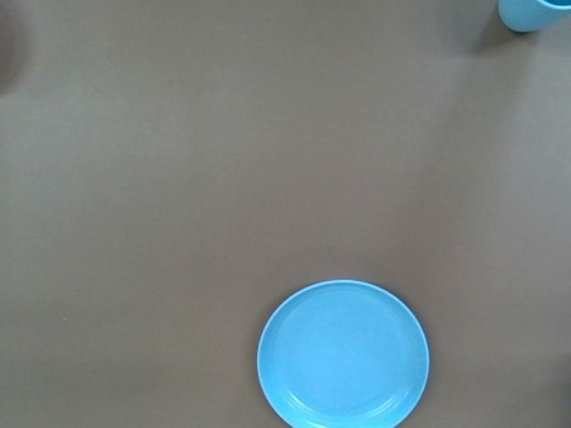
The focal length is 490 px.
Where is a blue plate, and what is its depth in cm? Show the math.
Location: (342, 351)
Edge pixels: (257, 361), (428, 361)
Span in pixels = 428 - 257 = 171 px
True span ≈ 20.0 cm
Distance from the camera = focal length · true span / span in pixels = 490 · 20.0 / 171 = 57.3 cm
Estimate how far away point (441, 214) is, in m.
0.553
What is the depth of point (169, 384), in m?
0.605
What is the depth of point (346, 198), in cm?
55.5
